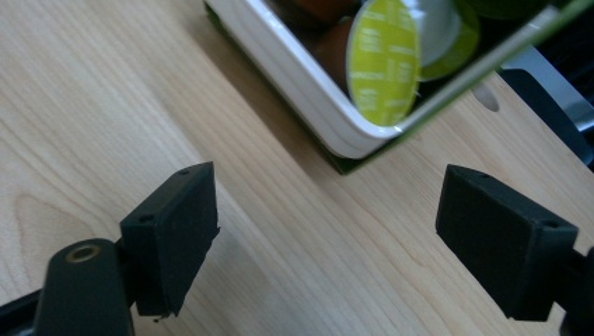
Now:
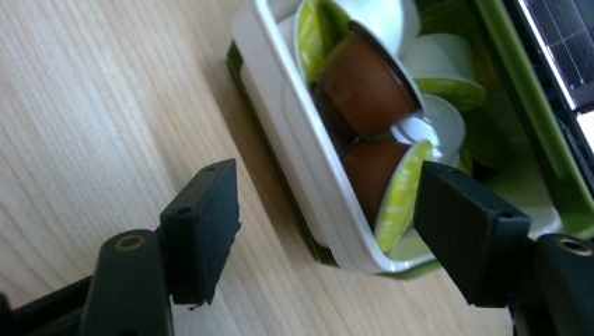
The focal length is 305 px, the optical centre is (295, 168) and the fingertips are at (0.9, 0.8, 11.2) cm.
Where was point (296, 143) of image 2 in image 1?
[263, 50]
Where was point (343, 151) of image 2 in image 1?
[315, 46]
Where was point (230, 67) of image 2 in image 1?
[212, 20]
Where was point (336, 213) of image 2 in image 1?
[320, 105]
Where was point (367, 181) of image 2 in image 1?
[335, 56]
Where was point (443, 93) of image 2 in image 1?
out of view
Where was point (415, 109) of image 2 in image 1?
out of view
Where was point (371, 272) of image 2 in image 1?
[375, 147]
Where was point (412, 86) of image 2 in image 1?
out of view
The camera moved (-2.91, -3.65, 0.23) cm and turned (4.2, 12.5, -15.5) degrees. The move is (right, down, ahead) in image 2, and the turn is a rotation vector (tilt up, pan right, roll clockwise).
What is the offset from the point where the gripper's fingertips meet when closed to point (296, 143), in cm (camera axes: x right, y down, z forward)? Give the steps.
Match in image 1: (263, 50)
Lens distortion: small
Corrected for the turn = (263, 50) rotated by (-4.2, -12.5, 15.5) degrees = (227, 58)
Shift in y = 58 - 143 = -85 px
Pixels from centre = 58 - 168 = -110 px
Depth = (focal length × move down - pixels from centre × move ahead) / shift = (305 × (-3.65) - (-110) × 0.23) / (-85) = (-1113.25 - (-25.3)) / (-85) = -1087.95 / (-85) = 12.8 cm
Right of the camera = (x - centre x) × depth / focal length = (296 - 295) × 12.8 / 305 = 0.0 cm
Down from the camera = (y - centre y) × depth / focal length = (143 - 168) × 12.8 / 305 = -1.0 cm
From the fingertips = (right, down, depth) - fingertips = (0.0, -1.0, 12.8) - (0.9, 0.8, 11.2) = (-0.9, -1.8, 1.6) cm
Is that point where the fingertips would close? no
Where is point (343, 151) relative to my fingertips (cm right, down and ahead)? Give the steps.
Match in image 1: (315, 46)
Lens distortion: small
Corrected for the turn = (315, 46) rotated by (-4.2, -12.5, 15.5) degrees = (277, 72)
Shift in y = 72 - 151 = -79 px
Pixels from centre = 72 - 168 = -96 px
Depth = (focal length × move down - pixels from centre × move ahead) / shift = (305 × (-3.65) - (-96) × 0.23) / (-79) = (-1113.25 - (-22.08)) / (-79) = -1091.17 / (-79) = 13.8 cm
Right of the camera = (x - centre x) × depth / focal length = (343 - 295) × 13.8 / 305 = 2.2 cm
Down from the camera = (y - centre y) × depth / focal length = (151 - 168) × 13.8 / 305 = -0.8 cm
From the fingertips = (right, down, depth) - fingertips = (2.2, -0.8, 13.8) - (0.9, 0.8, 11.2) = (1.3, -1.6, 2.6) cm
Is that point where the fingertips would close? no
